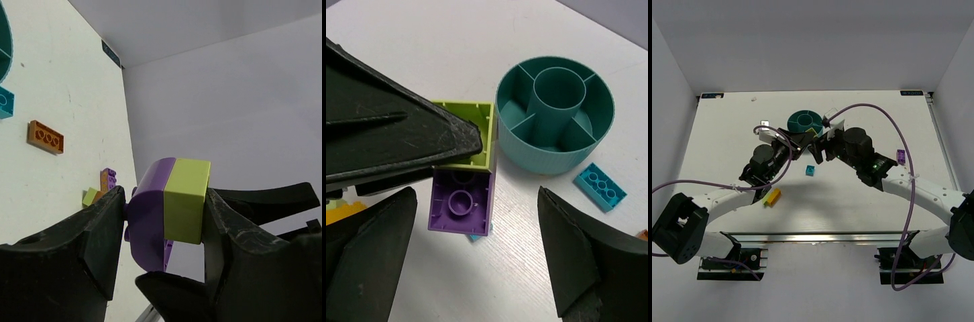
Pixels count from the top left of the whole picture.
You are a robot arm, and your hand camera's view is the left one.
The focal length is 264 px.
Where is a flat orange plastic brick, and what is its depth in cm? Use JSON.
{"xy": [45, 137], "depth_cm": 39.8}
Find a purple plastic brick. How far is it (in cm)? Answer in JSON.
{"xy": [145, 209], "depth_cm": 12.5}
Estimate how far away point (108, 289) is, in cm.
10.9
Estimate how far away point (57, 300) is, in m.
0.066
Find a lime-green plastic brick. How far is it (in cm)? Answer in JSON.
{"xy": [187, 199], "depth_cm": 11.9}
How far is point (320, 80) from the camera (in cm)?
70.6
